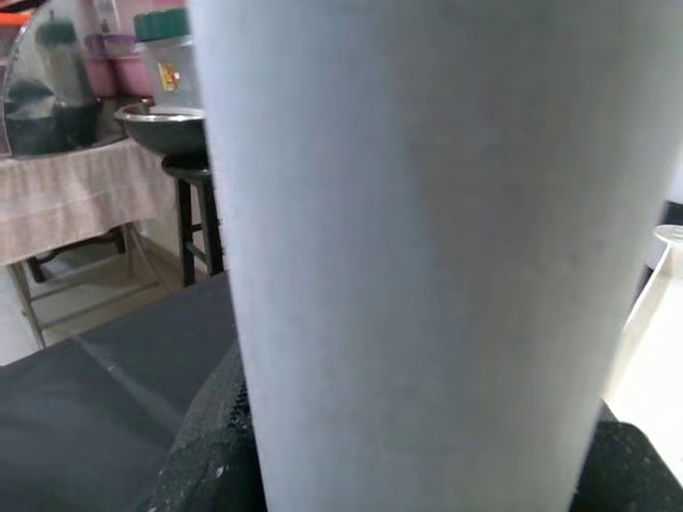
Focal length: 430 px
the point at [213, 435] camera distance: 6 cm
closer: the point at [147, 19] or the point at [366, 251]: the point at [366, 251]
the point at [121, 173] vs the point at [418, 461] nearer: the point at [418, 461]
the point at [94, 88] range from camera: 88 cm
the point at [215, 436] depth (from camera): 6 cm
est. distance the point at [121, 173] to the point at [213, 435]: 99 cm
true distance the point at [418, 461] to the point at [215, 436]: 3 cm
